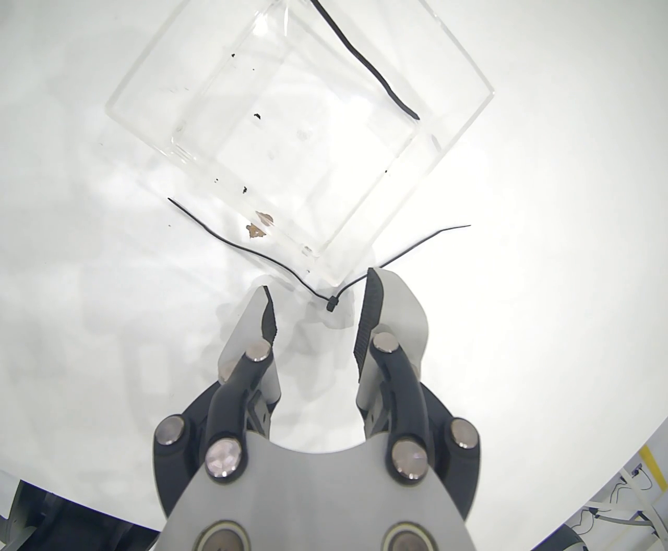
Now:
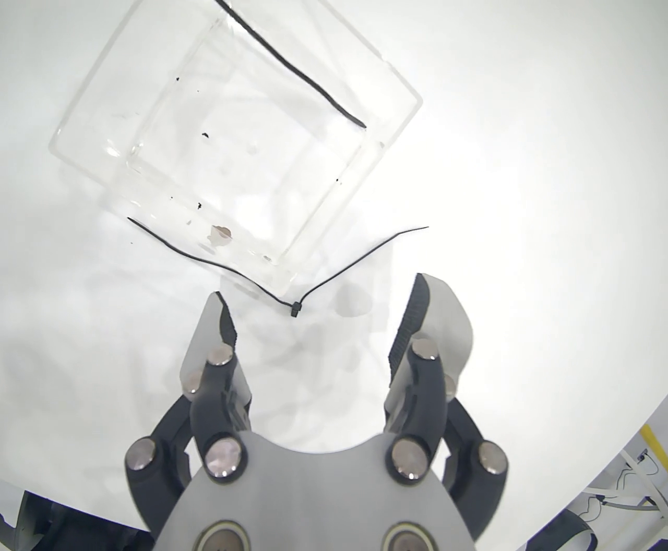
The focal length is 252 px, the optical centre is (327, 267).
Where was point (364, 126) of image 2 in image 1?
[417, 118]
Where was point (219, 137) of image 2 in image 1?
[270, 119]
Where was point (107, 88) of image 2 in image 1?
[157, 59]
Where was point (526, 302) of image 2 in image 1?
[559, 310]
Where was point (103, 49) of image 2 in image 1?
[155, 19]
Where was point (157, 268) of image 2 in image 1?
[194, 253]
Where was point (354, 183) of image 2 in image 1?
[401, 177]
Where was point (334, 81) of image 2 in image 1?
[389, 69]
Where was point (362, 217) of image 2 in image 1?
[406, 212]
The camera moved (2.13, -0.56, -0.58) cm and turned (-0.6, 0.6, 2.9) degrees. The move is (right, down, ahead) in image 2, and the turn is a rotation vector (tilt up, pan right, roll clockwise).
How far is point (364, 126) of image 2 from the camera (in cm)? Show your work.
In image 1: (417, 118)
Lens distortion: small
With the camera's turn undone = (417, 118) rotated by (0.6, -0.6, -2.9) degrees = (407, 111)
Parallax in x = 407 − 364 = 43 px
Pixels from centre = 407 − 327 = 80 px
Depth = (focal length × move right − pixels from centre × move ahead) ÷ parallax = (252 × 2.13 − 80 × (-0.58)) ÷ 43 = (536.76 − (-46.4)) ÷ 43 = 583.16 ÷ 43 = 13.6 cm
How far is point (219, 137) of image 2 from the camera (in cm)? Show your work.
In image 1: (270, 119)
Lens distortion: small
With the camera's turn undone = (270, 119) rotated by (0.6, -0.6, -2.9) degrees = (259, 118)
Parallax in x = 259 − 219 = 40 px
Pixels from centre = 259 − 327 = -68 px
Depth = (focal length × move right − pixels from centre × move ahead) ÷ parallax = (252 × 2.13 − (-68) × (-0.58)) ÷ 40 = (536.76 − 39.44) ÷ 40 = 497.32 ÷ 40 = 12.4 cm
